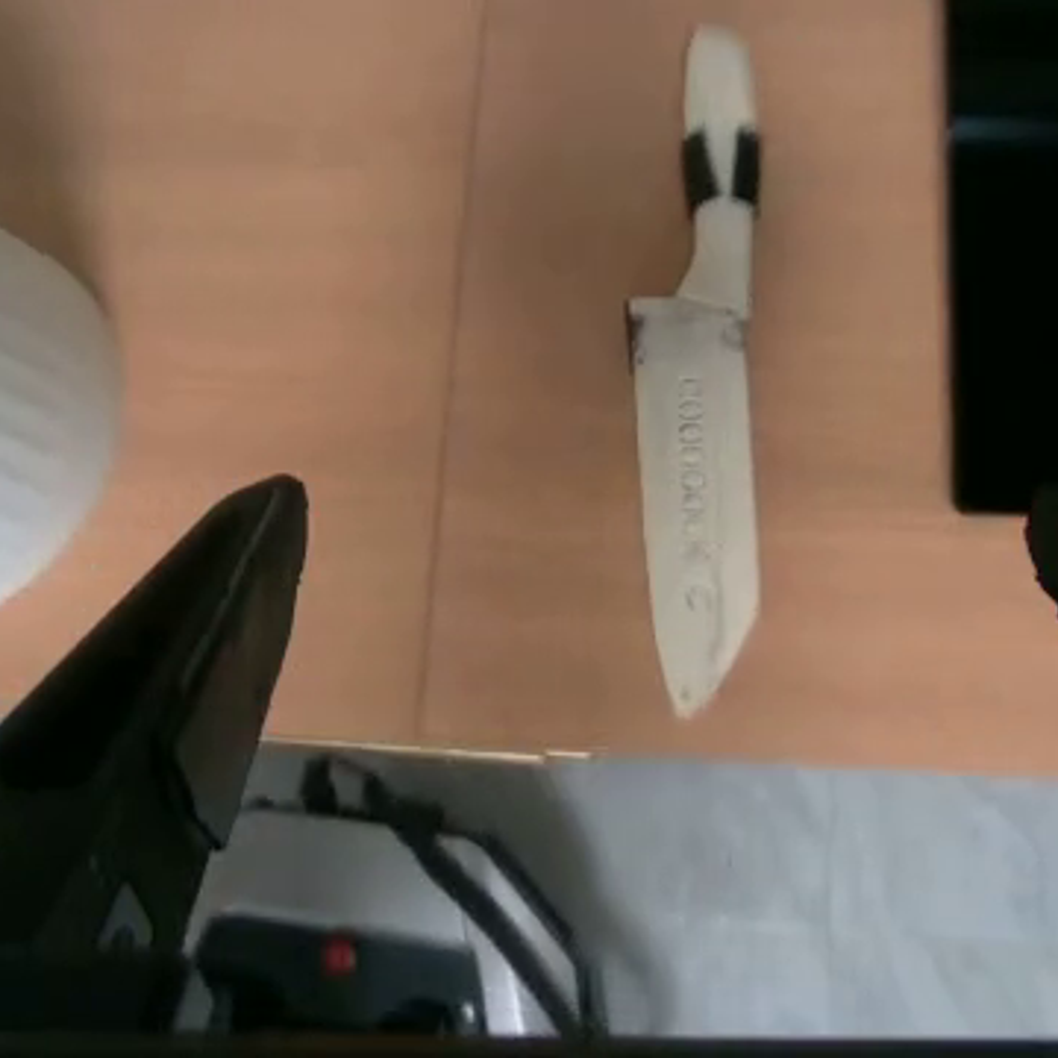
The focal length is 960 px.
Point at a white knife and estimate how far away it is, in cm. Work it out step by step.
Pixel: (703, 442)
Edges: (633, 371), (747, 371)
Apparent size = 747 − 633 = 114 px
Physical size ≈ 4.4 cm
Depth = focal length × physical size ÷ apparent size = 960 × 4.4 ÷ 114 = 37.1 cm
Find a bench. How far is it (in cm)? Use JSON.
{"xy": [286, 177], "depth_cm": 41.3}
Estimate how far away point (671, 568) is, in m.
0.350
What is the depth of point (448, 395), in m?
0.384
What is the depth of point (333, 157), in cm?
41.4
